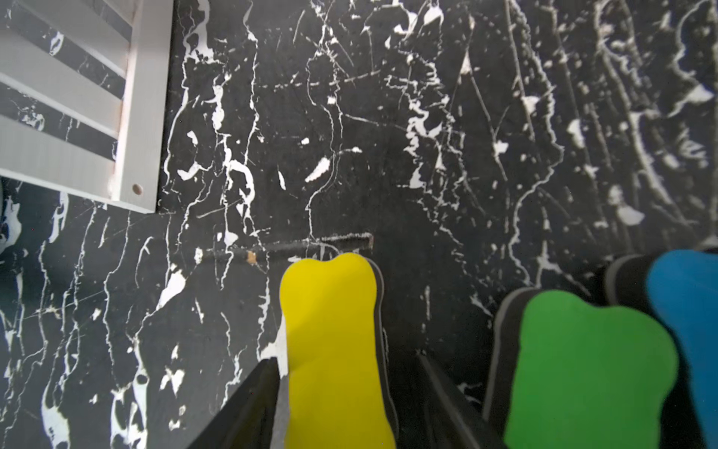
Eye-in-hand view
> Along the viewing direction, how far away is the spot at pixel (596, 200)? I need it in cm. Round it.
10 cm
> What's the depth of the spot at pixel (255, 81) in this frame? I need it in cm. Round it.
15 cm
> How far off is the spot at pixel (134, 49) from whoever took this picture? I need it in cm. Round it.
15 cm
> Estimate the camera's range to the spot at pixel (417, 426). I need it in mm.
97 mm
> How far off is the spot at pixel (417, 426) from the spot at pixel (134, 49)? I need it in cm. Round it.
23 cm
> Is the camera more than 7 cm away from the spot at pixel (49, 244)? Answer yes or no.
Yes
